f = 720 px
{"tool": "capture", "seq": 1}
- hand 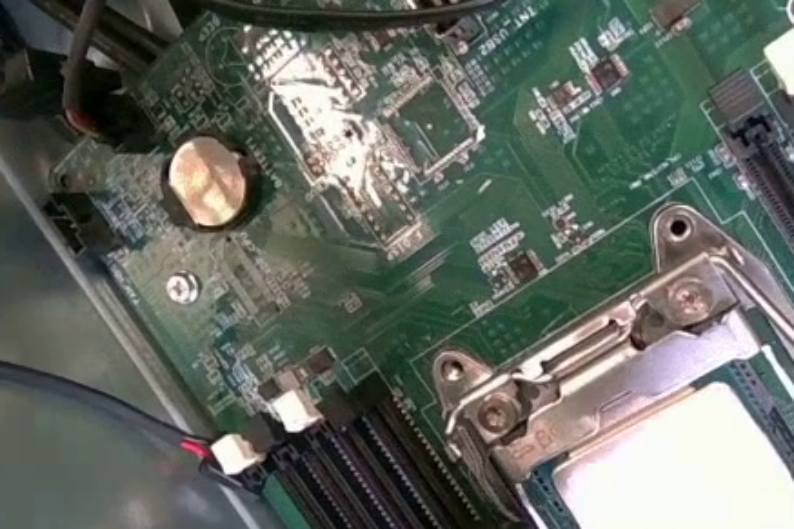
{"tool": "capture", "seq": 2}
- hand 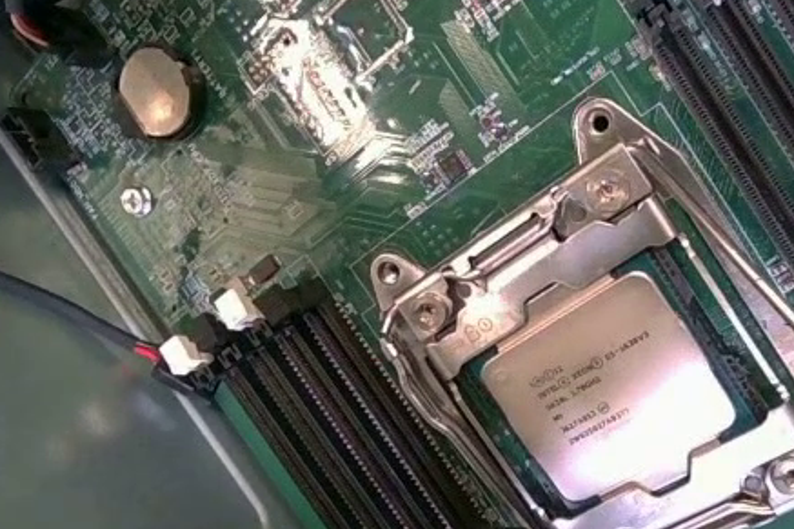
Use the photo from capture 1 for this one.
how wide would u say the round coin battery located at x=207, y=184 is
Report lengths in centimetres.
2.1cm
